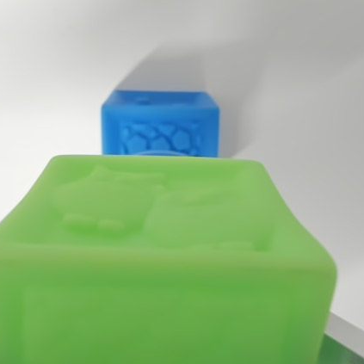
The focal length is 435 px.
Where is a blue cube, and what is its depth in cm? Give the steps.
Location: (162, 126)
Edges: (101, 122), (218, 124)
Size in pixels = sqrt((218 - 101)**2 + (124 - 122)**2) = 117 px
Physical size ~ 5.3 cm
Distance = focal length * physical size / size in pixels = 435 * 5.3 / 117 = 19.7 cm
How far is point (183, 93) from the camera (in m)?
0.240
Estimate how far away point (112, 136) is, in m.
0.201
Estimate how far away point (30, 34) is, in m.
0.236
